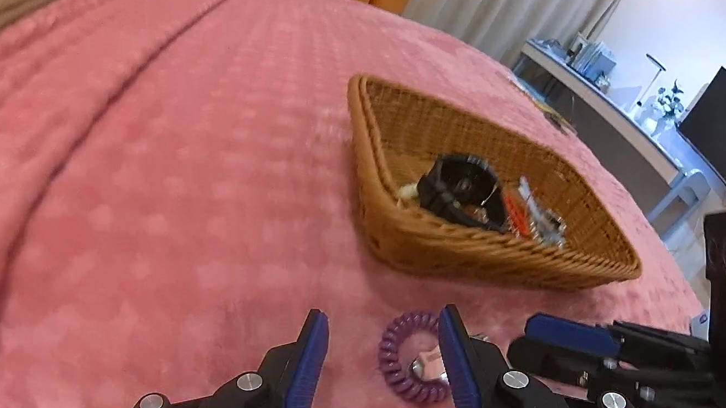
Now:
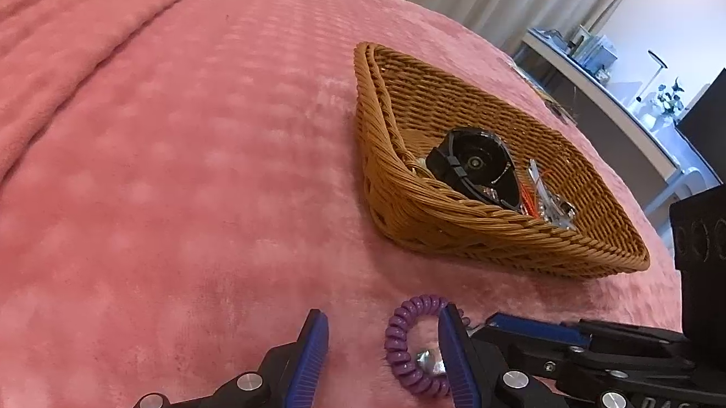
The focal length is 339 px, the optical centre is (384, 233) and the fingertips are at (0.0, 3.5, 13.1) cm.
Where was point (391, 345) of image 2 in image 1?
[384, 357]
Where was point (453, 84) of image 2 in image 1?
[444, 109]
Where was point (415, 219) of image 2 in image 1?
[404, 244]
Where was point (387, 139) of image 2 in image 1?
[375, 173]
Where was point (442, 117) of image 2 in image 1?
[434, 142]
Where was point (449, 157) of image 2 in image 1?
[437, 183]
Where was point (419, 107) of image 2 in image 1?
[412, 133]
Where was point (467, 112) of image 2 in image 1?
[459, 135]
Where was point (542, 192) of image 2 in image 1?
[533, 208]
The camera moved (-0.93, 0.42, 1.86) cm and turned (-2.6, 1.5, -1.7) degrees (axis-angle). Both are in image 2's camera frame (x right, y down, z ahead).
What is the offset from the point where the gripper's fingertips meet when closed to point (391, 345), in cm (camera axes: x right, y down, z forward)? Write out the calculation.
Match in image 1: (384, 357)
Lens distortion: small
With the camera's turn undone = (384, 357) rotated by (2.6, -1.5, 1.7) degrees = (372, 340)
Disparity in x = 372 - 391 = -19 px
Pixels from centre = 372 - 384 = -12 px
Depth = (focal length * move right - pixels from centre * move ahead) / disparity = (339 * (-0.93) - (-12) * 1.86) / (-19) = (-315.27 - (-22.32)) / (-19) = -292.95 / (-19) = 15.4 cm
Right of the camera: about 0.3 cm
Down from the camera: about 5.3 cm
From the fingertips = (right, down, depth) - fingertips = (0.3, 5.3, 15.4) - (0.0, 3.5, 13.1) = (0.3, 1.8, 2.3) cm
Would closing now pinch that exact spot? no
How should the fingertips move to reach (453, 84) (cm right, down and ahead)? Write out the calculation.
Match in image 1: (444, 109)
Lens distortion: too large to triangulate
Depth: about 28.3 cm
Right of the camera: about 6.3 cm
Down from the camera: about -13.6 cm
From the fingertips = (right, down, depth) - fingertips = (6.3, -13.6, 28.3) - (0.0, 3.5, 13.1) = (6.3, -17.1, 15.2) cm
Would closing now pinch that exact spot? no
